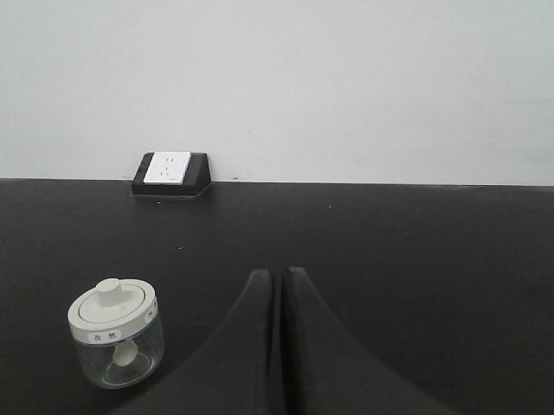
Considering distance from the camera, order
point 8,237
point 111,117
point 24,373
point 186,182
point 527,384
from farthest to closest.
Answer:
point 111,117, point 186,182, point 8,237, point 24,373, point 527,384

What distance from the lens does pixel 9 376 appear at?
447 millimetres

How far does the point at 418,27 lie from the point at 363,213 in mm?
351

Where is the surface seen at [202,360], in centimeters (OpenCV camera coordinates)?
(-1.4, 3.0, 7.7)

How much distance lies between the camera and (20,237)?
0.748m

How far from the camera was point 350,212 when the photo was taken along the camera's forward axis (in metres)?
0.776

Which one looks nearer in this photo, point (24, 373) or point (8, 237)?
point (24, 373)

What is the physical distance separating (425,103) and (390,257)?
0.354 m

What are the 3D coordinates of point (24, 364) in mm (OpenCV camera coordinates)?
(-274, 185, 461)

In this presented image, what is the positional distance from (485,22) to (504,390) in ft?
2.025

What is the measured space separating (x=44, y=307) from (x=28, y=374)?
0.408 feet

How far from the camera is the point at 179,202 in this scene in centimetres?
86.1

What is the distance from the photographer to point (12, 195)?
0.935 m

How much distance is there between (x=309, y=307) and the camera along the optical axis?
97 millimetres

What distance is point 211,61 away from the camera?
86.9 cm

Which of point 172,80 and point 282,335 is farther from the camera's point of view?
point 172,80

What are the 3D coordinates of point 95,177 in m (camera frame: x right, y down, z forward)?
(-0.440, -0.036, 1.029)

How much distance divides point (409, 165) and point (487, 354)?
499 mm

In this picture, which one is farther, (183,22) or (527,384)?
(183,22)

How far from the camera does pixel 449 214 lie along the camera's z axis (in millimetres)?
749

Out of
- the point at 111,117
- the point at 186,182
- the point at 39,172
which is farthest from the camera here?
the point at 39,172

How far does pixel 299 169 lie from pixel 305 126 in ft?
0.321

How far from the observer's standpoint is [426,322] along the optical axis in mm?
490
